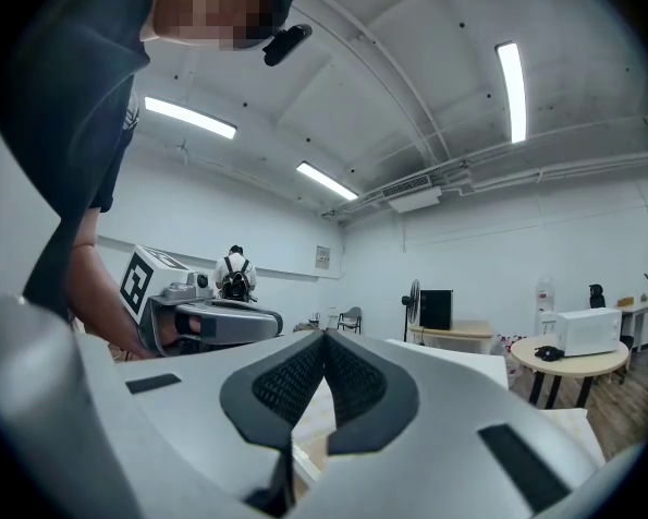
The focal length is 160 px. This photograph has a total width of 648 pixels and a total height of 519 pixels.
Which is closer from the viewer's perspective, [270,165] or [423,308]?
[423,308]

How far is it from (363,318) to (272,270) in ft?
7.414

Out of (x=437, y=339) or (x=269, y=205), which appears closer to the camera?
(x=437, y=339)

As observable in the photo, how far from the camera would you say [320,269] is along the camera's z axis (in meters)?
3.985

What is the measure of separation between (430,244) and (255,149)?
11.669 ft

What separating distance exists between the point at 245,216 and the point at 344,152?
2.139 m

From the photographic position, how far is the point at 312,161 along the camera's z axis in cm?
264.6

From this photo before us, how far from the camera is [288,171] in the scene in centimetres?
289.6

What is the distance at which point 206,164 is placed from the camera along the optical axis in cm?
228.0

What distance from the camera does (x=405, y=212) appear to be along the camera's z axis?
10.511ft

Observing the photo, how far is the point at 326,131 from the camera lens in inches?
80.66

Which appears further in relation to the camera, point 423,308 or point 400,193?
point 400,193

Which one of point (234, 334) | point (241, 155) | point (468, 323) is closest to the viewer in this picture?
point (234, 334)

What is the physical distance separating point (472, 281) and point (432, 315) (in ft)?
3.909

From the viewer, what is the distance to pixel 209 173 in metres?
2.457

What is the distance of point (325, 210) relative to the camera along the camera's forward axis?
3.855 meters

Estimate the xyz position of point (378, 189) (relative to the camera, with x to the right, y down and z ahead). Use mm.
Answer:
(936, -1210, 2603)

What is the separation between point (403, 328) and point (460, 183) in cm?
274.8

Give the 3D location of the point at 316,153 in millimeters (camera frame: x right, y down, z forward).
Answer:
(-140, -1783, 2458)

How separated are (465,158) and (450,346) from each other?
282.5 cm

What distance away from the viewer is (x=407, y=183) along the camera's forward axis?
92.73 inches

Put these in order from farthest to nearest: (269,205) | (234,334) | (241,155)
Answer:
(269,205)
(241,155)
(234,334)

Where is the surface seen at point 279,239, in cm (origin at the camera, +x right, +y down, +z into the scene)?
(-93.1, -41.5, 334.9)
